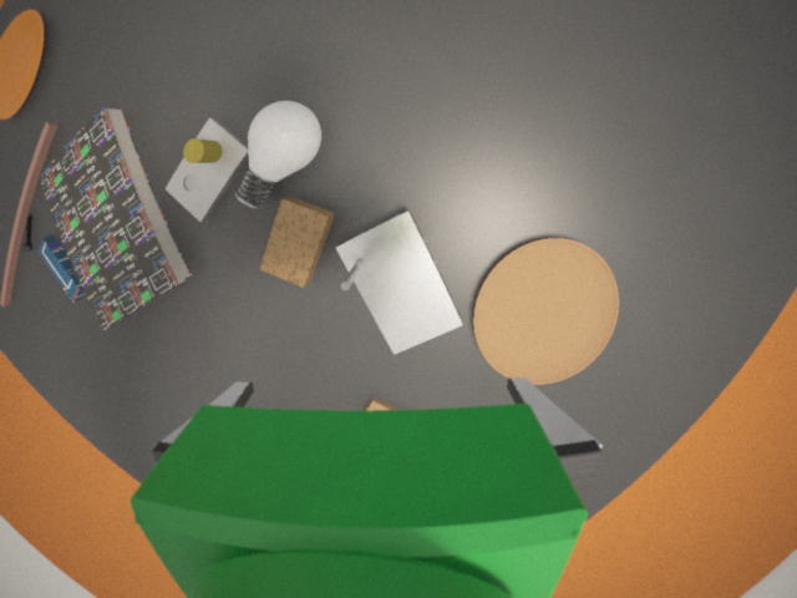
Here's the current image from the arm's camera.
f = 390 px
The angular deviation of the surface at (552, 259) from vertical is 87 deg.
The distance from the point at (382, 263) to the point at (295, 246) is 0.07 metres.
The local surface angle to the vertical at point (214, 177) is 90 deg.
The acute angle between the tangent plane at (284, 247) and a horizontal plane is 0 deg.
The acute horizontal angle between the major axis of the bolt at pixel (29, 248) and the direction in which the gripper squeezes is 67 deg.
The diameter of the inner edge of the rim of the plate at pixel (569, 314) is 0.14 metres.
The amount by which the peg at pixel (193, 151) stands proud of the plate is 0.03 metres.
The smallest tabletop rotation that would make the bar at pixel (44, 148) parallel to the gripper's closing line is 48 deg.
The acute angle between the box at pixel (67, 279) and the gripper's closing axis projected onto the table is 49 deg.
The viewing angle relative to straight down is 19 deg.
